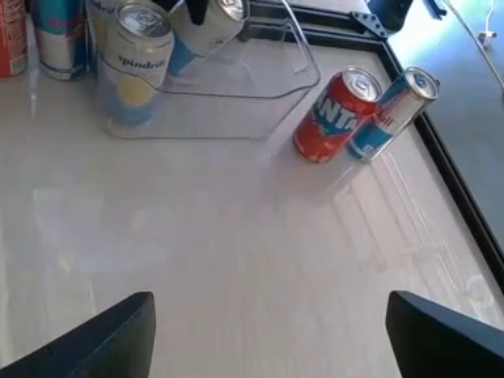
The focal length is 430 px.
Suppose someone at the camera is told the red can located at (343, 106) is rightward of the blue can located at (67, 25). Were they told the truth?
yes
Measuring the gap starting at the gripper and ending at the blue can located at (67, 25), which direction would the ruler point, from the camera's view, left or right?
left
